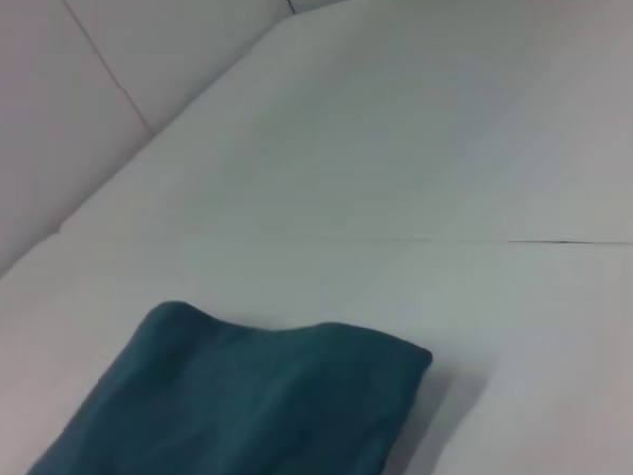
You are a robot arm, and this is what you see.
closest to cam between the spot at (621,359) and the spot at (117,349)?
The spot at (621,359).
closest to cam between the spot at (175,156) and the spot at (184,226)?
The spot at (184,226).
Camera distance of the spot at (278,307)? Roughly is fine.
20 in.
Less than 9 in from the camera: is that where the spot at (549,111) is? Write 1 for yes and 0 for no.
0
What's the camera's distance to the spot at (464,209)? Roughly is fine.
19 in.
